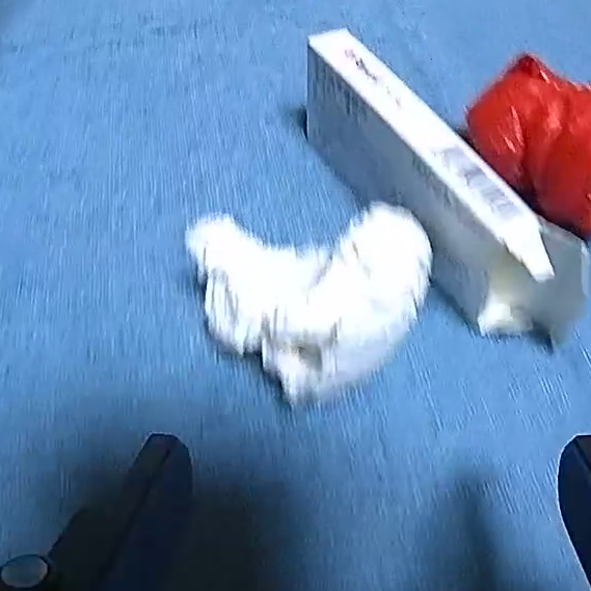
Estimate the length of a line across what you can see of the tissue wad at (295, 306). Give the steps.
True span ≈ 5.9 cm
Edges: (203, 315), (427, 295)
Apparent span = √((427 − 203)² + (315 − 295)²) = 225 px
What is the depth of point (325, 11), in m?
0.310
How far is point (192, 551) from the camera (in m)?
0.139
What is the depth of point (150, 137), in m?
0.229
